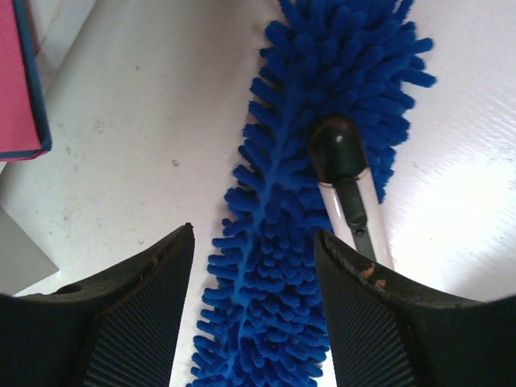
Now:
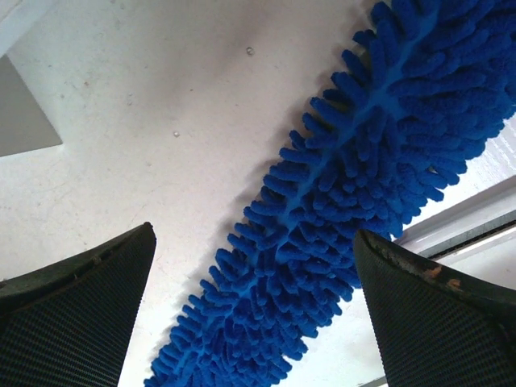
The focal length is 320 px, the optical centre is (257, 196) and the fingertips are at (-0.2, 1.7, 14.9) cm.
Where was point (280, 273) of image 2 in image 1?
[249, 348]
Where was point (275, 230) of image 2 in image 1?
[232, 309]
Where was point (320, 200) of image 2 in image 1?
[254, 278]
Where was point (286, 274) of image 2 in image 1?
[254, 349]
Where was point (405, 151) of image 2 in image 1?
[308, 216]
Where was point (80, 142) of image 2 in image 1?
[71, 265]
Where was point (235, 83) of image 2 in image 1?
[172, 190]
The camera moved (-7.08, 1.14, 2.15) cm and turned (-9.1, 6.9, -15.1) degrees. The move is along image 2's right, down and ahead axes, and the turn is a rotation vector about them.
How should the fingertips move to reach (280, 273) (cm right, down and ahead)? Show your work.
Match in image 1: (249, 348)
Lens distortion: small
With the camera's turn undone = (249, 348) rotated by (9.1, -6.9, 15.1) degrees = (181, 280)
Shift in x = 181 - 280 = -99 px
Pixels from centre = 181 - 257 = -76 px
Depth = (focal length * move right - pixels from centre * move ahead) / shift = (320 * (-7.08) - (-76) * 2.15) / (-99) = (-2265.6 - (-163.4)) / (-99) = -2102.2 / (-99) = 21.2 cm
Right of the camera = (x - centre x) * depth / focal length = (280 - 257) * 21.2 / 320 = 1.5 cm
Down from the camera = (y - centre y) * depth / focal length = (273 - 196) * 21.2 / 320 = 5.1 cm
From the fingertips = (right, down, depth) - fingertips = (1.5, 5.1, 21.2) - (-0.2, 1.7, 14.9) = (1.7, 3.4, 6.3) cm
Between the fingers? no
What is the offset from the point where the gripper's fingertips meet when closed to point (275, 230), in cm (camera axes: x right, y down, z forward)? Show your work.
Match in image 1: (232, 309)
Lens distortion: small
With the camera's turn undone = (232, 309) rotated by (9.1, -6.9, 15.1) degrees = (173, 242)
Shift in x = 173 - 275 = -102 px
Pixels from centre = 173 - 257 = -84 px
Depth = (focal length * move right - pixels from centre * move ahead) / shift = (320 * (-7.08) - (-84) * 2.15) / (-102) = (-2265.6 - (-180.6)) / (-102) = -2085 / (-102) = 20.4 cm
Right of the camera = (x - centre x) * depth / focal length = (275 - 257) * 20.4 / 320 = 1.1 cm
Down from the camera = (y - centre y) * depth / focal length = (230 - 196) * 20.4 / 320 = 2.2 cm
From the fingertips = (right, down, depth) - fingertips = (1.1, 2.2, 20.4) - (-0.2, 1.7, 14.9) = (1.3, 0.5, 5.5) cm
Between the fingers? no
